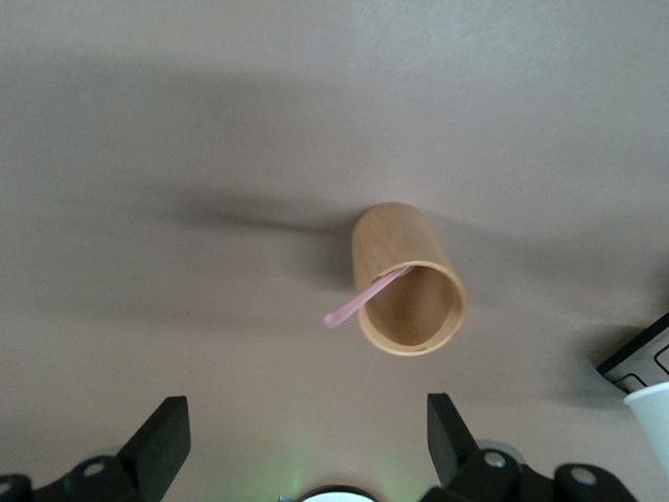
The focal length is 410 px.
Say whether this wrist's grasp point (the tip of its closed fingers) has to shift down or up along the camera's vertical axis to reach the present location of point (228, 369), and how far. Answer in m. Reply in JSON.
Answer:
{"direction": "down", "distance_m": 0.080}

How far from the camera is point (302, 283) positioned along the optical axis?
0.428 metres

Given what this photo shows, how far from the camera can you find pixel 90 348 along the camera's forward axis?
1.541ft

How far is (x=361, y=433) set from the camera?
20.99 inches

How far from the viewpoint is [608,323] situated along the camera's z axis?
1.479ft

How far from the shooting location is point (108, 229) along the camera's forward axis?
15.76 inches

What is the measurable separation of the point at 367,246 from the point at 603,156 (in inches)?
9.38

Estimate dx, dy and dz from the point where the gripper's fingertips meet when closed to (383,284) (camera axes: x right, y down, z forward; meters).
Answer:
(0.041, -0.039, 0.098)

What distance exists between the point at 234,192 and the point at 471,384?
1.171ft

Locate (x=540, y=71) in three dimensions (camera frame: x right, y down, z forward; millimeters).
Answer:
(170, -151, 335)

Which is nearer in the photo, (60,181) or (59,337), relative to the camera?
(60,181)

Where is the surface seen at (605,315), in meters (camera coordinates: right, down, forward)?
(0.299, 0.070, 0.446)

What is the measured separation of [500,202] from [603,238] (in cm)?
11.9

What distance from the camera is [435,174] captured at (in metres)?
0.375

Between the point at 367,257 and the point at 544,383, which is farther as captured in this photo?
the point at 544,383

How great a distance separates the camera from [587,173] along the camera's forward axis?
374mm

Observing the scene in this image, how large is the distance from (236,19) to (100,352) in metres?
0.394

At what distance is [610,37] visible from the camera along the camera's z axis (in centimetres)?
32.4

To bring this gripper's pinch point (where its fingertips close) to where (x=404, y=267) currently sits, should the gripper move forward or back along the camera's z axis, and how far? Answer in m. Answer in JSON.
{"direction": "forward", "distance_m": 0.111}

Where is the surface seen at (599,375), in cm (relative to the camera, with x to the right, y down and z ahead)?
(31.8, 14.9, 48.5)

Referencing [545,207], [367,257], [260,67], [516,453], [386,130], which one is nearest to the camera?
[367,257]

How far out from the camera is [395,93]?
34.3 centimetres

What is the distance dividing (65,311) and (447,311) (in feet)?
1.353

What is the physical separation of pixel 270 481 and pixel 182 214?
0.417 metres

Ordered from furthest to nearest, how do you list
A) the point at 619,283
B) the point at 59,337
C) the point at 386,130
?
the point at 59,337, the point at 619,283, the point at 386,130

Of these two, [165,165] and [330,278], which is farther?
[330,278]

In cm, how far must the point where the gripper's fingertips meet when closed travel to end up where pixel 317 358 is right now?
31.7
